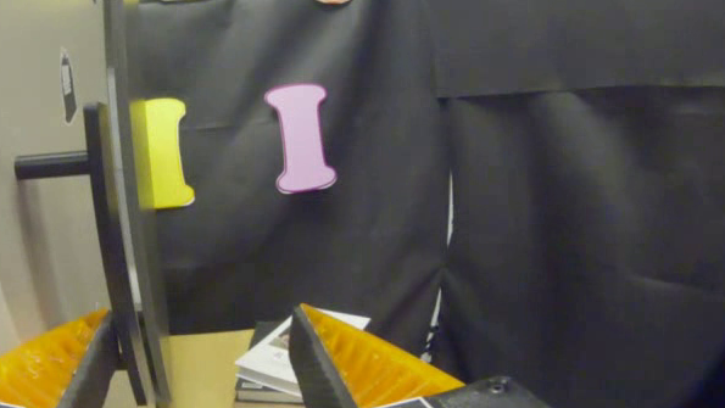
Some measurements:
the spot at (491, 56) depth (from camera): 91.0 cm
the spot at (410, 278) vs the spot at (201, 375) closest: the spot at (201, 375)
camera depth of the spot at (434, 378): 10.8 cm
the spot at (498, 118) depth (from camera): 95.7 cm
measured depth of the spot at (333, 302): 106.4 cm
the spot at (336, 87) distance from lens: 94.5 cm
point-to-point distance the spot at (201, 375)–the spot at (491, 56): 105.1 cm
